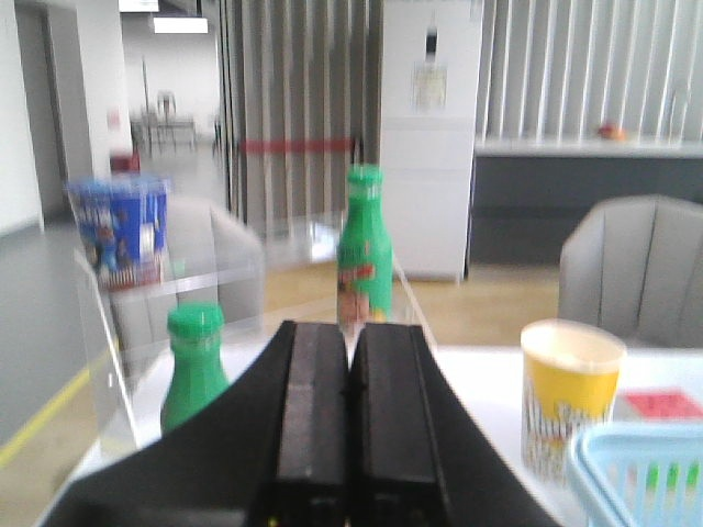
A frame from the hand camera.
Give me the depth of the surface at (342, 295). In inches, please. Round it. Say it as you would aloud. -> Twenty-five inches.
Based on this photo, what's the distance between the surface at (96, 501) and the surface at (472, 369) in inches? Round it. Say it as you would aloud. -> Thirty-seven inches.
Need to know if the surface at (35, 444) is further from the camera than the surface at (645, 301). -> Yep.
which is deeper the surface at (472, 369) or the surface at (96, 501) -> The surface at (472, 369).
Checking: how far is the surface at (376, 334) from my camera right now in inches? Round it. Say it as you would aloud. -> Four inches.
